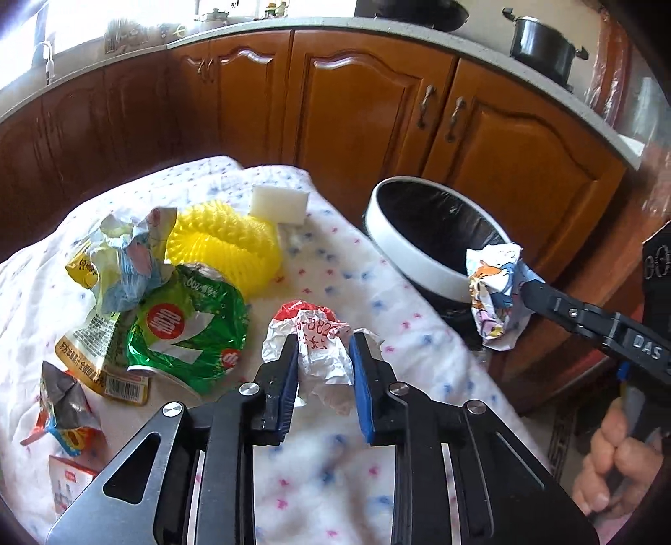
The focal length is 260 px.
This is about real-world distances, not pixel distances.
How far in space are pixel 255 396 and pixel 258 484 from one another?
9.2 cm

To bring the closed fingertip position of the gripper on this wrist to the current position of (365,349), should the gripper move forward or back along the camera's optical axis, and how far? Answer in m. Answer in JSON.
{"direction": "back", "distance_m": 0.031}

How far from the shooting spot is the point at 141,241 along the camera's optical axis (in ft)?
0.38

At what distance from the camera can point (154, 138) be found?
41.07 inches

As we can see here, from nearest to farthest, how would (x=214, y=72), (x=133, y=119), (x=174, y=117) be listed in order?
1. (x=214, y=72)
2. (x=133, y=119)
3. (x=174, y=117)

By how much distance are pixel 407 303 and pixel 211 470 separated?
0.638 feet

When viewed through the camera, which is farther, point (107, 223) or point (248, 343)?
point (248, 343)

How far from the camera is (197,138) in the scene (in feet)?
3.30

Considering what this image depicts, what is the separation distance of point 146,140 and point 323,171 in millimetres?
1079

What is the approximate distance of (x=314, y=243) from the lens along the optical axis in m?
0.25

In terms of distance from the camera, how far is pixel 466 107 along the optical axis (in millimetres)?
395

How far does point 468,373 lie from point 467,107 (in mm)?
516

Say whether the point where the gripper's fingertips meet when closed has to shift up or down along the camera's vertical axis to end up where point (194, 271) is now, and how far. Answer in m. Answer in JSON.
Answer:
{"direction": "up", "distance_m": 0.038}

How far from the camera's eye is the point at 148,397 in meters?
0.13

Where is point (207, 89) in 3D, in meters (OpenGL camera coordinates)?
(-0.471, 0.758, -0.777)

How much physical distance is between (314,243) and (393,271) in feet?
0.26

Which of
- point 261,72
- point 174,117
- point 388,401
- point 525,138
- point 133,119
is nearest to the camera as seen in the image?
point 388,401

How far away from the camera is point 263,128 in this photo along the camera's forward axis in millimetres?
751

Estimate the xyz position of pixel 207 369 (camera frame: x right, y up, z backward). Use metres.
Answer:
(-0.067, -0.055, -0.132)

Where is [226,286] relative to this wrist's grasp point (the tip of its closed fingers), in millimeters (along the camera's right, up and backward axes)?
(-62, 28, -29)

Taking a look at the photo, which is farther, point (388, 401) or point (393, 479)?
point (393, 479)

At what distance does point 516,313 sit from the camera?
6.03 inches

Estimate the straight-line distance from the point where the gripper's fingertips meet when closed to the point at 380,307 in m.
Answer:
0.09

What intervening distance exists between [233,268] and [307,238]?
102mm

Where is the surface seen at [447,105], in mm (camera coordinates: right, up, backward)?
(264, 361, -417)

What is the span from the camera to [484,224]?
0.31m
